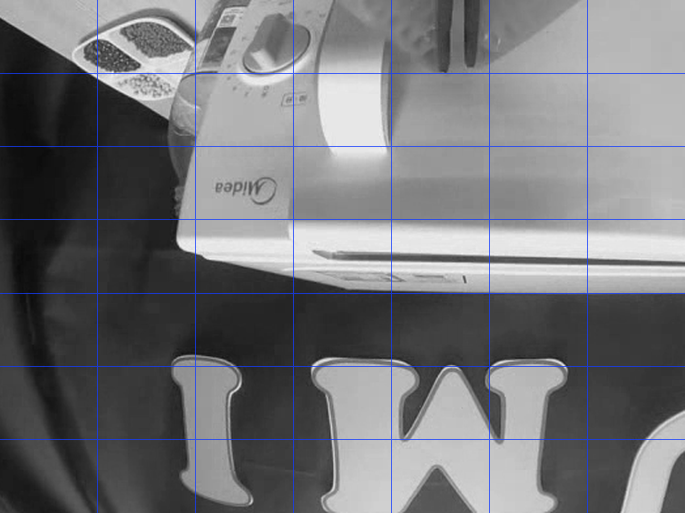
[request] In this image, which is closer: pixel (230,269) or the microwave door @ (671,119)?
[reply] The microwave door @ (671,119)
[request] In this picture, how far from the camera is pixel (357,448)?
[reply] Roughly 52.1 cm
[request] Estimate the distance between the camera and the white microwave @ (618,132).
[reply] Roughly 11.9 cm
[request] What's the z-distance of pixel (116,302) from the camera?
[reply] Roughly 65.6 cm
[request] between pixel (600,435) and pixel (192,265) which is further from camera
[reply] Pixel (192,265)
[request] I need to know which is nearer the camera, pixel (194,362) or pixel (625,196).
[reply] Pixel (625,196)
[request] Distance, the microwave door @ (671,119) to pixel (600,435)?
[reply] Roughly 50.7 cm
